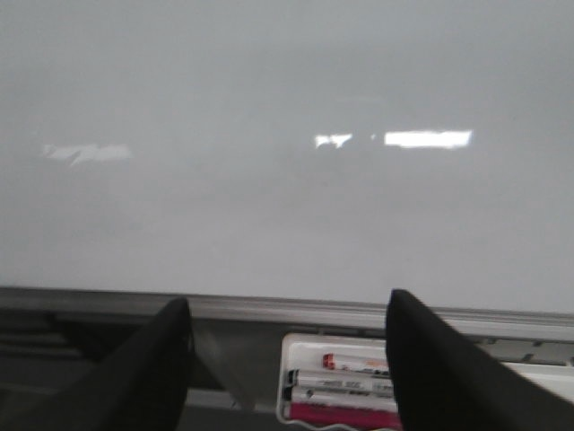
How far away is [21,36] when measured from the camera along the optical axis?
30.3cm

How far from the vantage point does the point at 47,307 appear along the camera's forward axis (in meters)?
0.352

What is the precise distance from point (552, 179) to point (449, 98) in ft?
0.262

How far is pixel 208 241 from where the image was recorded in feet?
1.052

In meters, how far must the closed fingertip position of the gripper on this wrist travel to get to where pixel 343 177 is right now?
0.185

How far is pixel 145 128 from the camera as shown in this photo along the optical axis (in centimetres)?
30.5

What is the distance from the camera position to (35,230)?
34.2 cm

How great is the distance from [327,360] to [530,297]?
0.209 meters

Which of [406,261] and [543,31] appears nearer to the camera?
[543,31]

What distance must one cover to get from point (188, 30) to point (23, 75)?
0.127m

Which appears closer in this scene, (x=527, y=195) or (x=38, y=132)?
(x=527, y=195)

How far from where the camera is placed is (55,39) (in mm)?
299

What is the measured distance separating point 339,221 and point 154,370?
8.83 inches

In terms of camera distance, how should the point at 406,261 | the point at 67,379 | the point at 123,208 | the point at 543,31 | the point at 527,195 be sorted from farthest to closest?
the point at 67,379, the point at 123,208, the point at 406,261, the point at 527,195, the point at 543,31

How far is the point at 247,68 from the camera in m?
0.283

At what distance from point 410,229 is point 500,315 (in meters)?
0.086

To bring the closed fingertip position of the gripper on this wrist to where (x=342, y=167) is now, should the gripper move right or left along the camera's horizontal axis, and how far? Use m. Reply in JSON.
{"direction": "right", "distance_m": 0.033}

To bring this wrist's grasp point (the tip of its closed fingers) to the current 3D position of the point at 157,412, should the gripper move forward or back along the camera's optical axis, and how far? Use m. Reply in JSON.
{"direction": "back", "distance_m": 0.030}

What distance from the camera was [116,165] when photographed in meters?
0.316

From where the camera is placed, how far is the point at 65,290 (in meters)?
0.350

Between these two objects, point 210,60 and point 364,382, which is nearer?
point 210,60

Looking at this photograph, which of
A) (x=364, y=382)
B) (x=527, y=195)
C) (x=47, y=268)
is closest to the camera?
(x=527, y=195)

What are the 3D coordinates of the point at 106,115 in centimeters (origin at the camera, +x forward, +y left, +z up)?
(30.8, 12.8, 6.3)

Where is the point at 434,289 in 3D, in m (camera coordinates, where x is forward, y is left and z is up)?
(0.303, -0.099, -0.057)

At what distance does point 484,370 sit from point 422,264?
0.229 meters

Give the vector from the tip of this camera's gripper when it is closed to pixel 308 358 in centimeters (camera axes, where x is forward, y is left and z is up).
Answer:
(32.7, -1.8, -12.2)

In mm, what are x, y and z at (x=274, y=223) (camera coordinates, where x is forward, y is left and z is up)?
(309, 11, -12)
